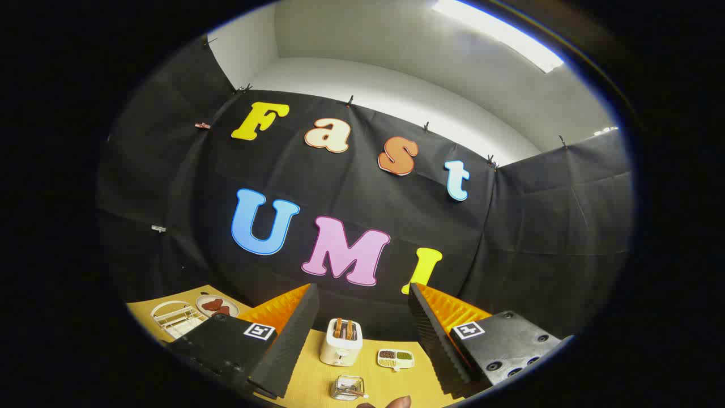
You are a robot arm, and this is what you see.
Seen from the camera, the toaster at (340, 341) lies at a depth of 44.4 cm.
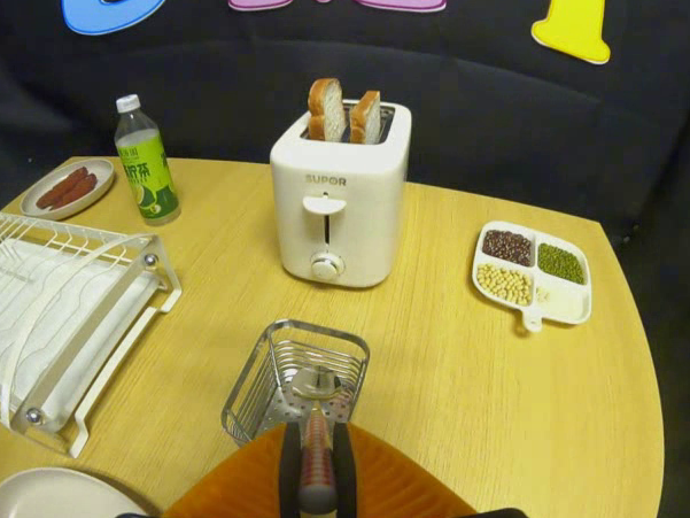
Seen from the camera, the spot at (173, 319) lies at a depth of 35.4 cm.
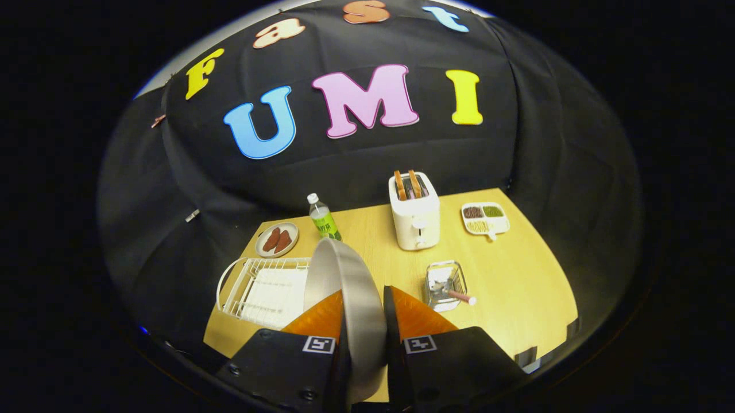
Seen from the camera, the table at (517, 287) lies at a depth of 32.4 cm.
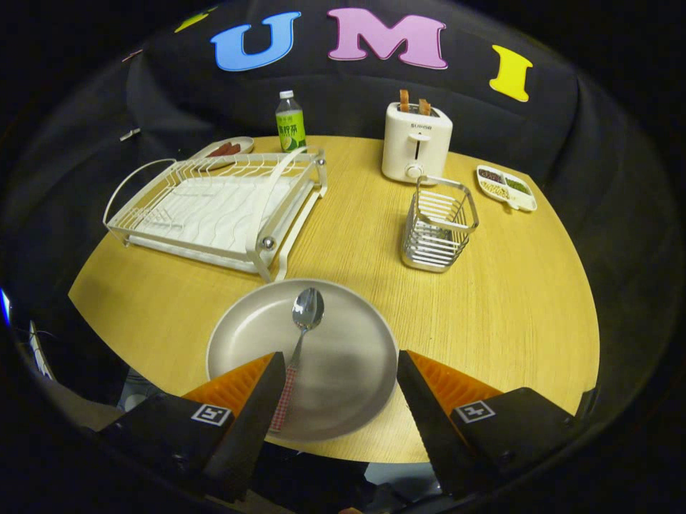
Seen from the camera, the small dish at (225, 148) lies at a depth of 57.0 cm.
